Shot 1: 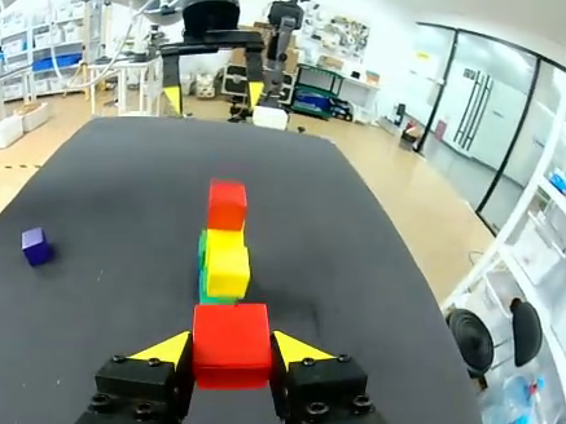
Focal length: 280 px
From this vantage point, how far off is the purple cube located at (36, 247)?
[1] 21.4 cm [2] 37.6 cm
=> [1] 21.4 cm
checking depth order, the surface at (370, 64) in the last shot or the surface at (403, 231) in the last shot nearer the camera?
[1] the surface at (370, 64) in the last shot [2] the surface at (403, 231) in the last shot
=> [2] the surface at (403, 231) in the last shot
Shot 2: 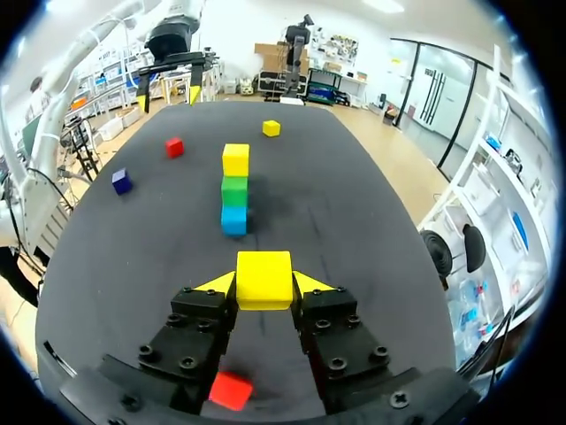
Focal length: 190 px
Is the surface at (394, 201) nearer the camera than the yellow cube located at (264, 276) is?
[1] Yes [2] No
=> [2] No
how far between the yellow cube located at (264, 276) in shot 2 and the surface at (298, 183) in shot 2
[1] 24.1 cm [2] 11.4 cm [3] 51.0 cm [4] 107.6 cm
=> [1] 24.1 cm
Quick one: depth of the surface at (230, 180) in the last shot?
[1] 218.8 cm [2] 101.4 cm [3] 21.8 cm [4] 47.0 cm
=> [3] 21.8 cm
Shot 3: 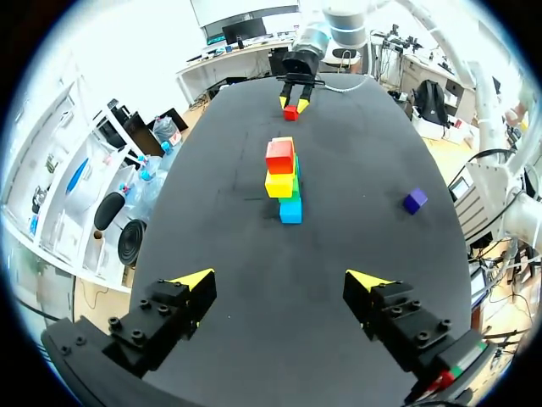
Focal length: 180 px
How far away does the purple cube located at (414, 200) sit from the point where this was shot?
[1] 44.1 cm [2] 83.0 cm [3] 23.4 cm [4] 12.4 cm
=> [3] 23.4 cm
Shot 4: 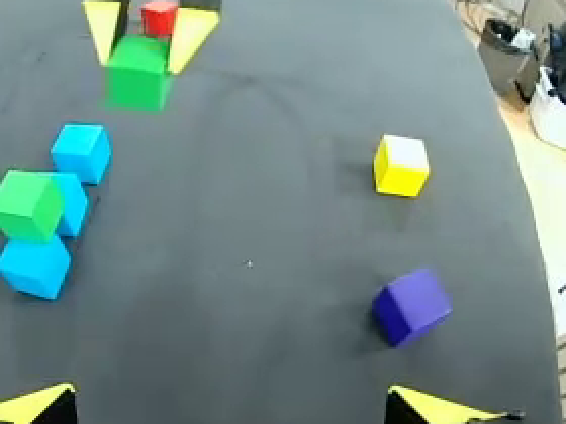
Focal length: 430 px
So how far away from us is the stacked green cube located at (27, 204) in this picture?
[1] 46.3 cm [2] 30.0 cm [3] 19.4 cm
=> [3] 19.4 cm
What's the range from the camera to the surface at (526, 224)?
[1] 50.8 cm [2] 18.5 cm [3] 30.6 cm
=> [3] 30.6 cm
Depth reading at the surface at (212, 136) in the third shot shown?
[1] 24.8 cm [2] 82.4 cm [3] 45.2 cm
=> [3] 45.2 cm
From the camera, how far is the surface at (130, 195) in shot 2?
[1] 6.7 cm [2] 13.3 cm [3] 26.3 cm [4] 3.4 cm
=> [3] 26.3 cm
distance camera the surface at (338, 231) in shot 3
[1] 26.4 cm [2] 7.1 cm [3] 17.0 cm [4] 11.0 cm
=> [1] 26.4 cm
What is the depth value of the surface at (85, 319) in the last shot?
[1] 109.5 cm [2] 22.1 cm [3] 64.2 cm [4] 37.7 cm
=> [2] 22.1 cm
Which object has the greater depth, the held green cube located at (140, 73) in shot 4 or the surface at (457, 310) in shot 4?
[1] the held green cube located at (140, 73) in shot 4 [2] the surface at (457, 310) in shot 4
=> [2] the surface at (457, 310) in shot 4
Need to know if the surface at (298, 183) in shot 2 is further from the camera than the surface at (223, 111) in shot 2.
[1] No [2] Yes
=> [1] No
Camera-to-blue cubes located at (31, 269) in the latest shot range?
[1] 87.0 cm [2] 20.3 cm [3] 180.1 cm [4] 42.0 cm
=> [2] 20.3 cm
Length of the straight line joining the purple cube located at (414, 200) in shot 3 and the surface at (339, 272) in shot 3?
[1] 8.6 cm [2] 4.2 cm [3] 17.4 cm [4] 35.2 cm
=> [3] 17.4 cm
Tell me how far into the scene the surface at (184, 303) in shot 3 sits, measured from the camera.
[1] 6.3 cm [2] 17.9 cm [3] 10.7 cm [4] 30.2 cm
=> [1] 6.3 cm
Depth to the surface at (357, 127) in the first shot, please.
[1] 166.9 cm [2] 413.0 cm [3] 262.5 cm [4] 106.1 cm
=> [2] 413.0 cm
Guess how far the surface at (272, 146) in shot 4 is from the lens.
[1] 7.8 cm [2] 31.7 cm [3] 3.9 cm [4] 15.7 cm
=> [2] 31.7 cm
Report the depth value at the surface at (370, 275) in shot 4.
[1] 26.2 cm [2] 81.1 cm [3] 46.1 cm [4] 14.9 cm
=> [1] 26.2 cm
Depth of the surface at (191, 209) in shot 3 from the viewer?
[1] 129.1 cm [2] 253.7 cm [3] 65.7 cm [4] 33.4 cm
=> [4] 33.4 cm
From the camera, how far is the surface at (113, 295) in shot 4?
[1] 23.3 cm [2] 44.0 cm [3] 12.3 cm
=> [1] 23.3 cm
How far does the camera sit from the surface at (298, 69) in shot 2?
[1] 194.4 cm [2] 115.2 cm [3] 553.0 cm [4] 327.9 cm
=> [1] 194.4 cm
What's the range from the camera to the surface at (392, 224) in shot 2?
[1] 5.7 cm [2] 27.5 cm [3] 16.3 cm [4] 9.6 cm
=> [2] 27.5 cm
